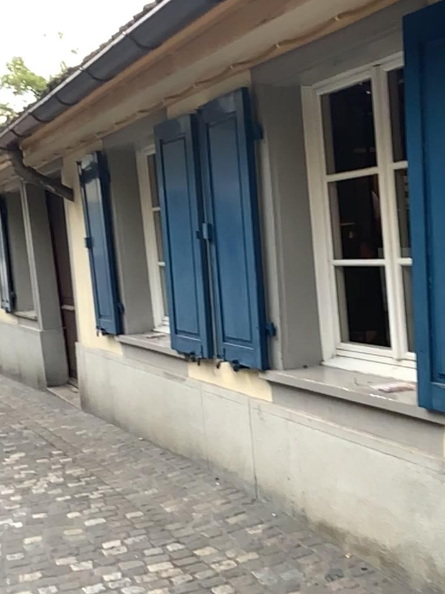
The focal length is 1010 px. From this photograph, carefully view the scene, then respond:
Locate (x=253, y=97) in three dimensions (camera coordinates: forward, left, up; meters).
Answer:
(4.46, -0.14, 0.87)

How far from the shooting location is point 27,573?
13.5ft

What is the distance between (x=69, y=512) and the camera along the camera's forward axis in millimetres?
4990

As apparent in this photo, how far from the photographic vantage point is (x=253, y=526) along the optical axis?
14.5 ft

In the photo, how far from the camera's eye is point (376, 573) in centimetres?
366

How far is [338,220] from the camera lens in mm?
4515

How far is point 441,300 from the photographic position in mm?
3101

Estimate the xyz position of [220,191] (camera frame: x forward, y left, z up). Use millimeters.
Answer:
(4763, 7, 491)

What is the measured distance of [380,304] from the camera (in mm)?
4513

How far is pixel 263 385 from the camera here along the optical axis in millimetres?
4526

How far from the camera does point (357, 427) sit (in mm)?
3810

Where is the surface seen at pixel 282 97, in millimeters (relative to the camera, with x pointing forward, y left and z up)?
(4381, -258, 858)
